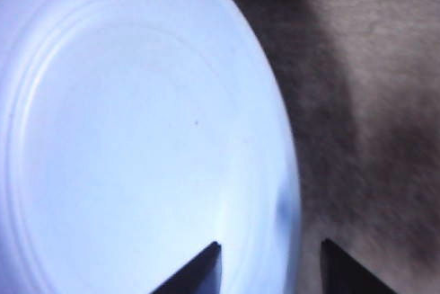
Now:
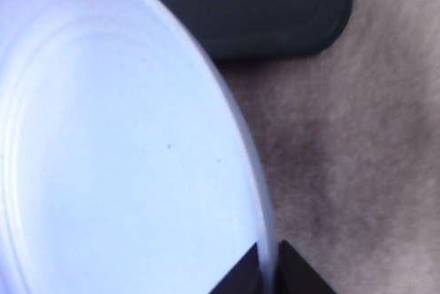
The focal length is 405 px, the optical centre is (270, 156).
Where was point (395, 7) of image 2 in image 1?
out of view
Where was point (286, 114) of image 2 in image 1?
[390, 75]
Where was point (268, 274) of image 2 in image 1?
on the gripper
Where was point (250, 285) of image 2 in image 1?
on the gripper
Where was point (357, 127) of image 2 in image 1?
out of view
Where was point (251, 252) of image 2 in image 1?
on the gripper
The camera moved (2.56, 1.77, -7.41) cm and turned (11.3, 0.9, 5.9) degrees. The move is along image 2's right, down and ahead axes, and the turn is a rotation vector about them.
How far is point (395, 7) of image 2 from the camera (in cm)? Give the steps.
Same point in image 1: out of view, so can't triangulate
Depth by eye ≈ 18.3 cm
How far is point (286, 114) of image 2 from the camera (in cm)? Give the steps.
Same point in image 1: (390, 75)
Lens distortion: small
Without the rotation = (390, 75) rotated by (-11.3, -0.9, -5.9) degrees = (376, 145)
Parallax in x = 376 − 286 = 90 px
Pixels from centre = 376 − 270 = 106 px
Depth = (focal length × move right − pixels from centre × move ahead) / parallax = (405 × 2.56 − 106 × (-7.41)) / 90 = (1036.8 − (-785.46)) / 90 = 1822.26 / 90 = 20.2 cm
